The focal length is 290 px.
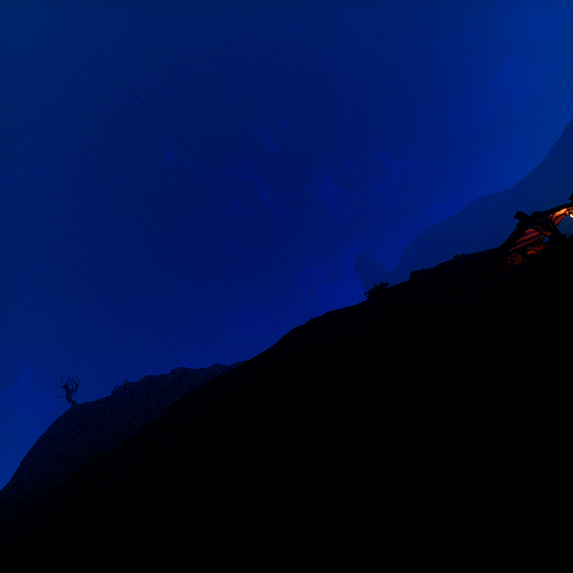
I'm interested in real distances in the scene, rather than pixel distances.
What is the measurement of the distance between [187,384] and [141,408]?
524 cm

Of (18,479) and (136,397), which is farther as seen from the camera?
(136,397)

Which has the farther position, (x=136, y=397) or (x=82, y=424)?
(x=136, y=397)

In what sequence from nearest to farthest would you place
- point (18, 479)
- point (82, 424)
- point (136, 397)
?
1. point (18, 479)
2. point (82, 424)
3. point (136, 397)

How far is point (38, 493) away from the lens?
13.1 metres

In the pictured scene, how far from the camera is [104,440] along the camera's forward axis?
2262cm

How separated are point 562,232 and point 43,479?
260ft

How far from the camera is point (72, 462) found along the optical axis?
19922 mm

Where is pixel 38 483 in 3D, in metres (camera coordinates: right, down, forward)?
(-15.07, 11.92, 17.38)

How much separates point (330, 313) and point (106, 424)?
24.2 m

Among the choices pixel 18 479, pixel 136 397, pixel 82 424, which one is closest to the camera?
pixel 18 479

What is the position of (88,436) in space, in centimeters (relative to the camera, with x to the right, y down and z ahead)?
(-1738, 1314, 2511)

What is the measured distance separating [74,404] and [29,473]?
9088 mm

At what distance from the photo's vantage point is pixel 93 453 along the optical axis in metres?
19.8

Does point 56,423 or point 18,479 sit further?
point 56,423

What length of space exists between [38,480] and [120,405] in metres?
10.3

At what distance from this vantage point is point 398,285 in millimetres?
13766

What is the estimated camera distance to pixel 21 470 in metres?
23.4

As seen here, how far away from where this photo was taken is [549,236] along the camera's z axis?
983 cm

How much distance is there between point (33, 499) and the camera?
12430 millimetres

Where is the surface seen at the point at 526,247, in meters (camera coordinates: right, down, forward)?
(11.24, -1.82, 13.39)

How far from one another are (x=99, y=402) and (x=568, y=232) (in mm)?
75666

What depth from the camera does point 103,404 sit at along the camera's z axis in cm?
2908
